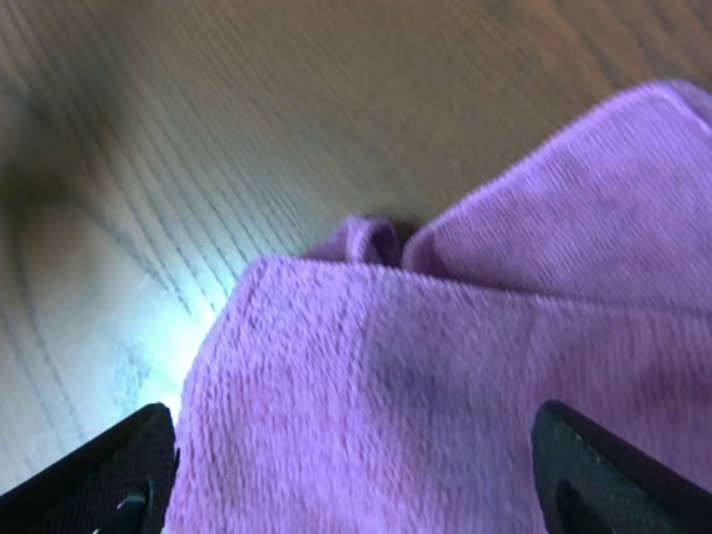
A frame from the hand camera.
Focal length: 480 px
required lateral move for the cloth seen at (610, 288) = right
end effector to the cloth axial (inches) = 3.3
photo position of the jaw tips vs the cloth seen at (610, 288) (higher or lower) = lower
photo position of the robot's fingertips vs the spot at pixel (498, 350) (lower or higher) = lower
